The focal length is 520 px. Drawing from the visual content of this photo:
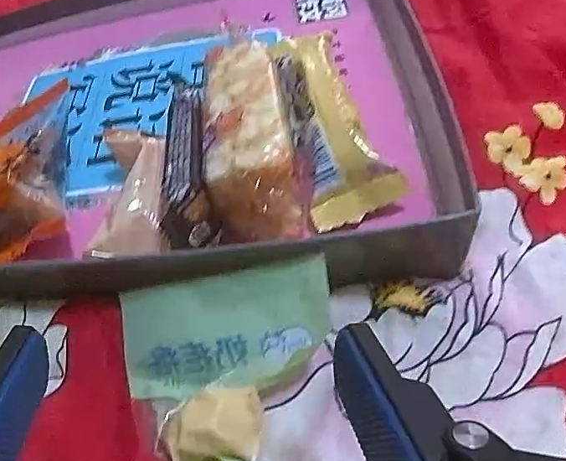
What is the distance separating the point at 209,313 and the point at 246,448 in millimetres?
52

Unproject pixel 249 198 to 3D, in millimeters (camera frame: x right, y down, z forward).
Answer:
(-11, -11, 173)

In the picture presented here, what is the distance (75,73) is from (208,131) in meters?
0.173

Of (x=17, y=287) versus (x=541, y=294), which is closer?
(x=541, y=294)

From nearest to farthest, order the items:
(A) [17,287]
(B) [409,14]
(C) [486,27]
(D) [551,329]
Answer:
(D) [551,329], (A) [17,287], (B) [409,14], (C) [486,27]

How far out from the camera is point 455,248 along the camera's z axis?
178 mm

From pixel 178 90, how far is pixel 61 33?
18.8 centimetres

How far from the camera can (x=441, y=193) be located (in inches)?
7.84

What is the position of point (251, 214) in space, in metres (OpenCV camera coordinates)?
(-0.011, -0.005, 0.177)

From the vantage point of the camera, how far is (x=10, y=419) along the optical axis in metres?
0.087

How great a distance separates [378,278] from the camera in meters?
0.190

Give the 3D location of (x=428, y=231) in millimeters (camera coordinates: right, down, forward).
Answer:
(50, 1, 171)

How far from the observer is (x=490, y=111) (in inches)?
9.11

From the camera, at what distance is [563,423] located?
0.144 m

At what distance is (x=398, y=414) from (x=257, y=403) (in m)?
0.074

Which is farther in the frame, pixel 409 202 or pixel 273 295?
pixel 409 202

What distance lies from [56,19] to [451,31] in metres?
0.272

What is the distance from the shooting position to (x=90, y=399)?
0.583 ft

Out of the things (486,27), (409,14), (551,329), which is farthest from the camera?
(486,27)

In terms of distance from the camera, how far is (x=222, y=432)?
145mm

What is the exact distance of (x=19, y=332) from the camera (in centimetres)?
10.5

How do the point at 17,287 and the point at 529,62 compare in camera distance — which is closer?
the point at 17,287
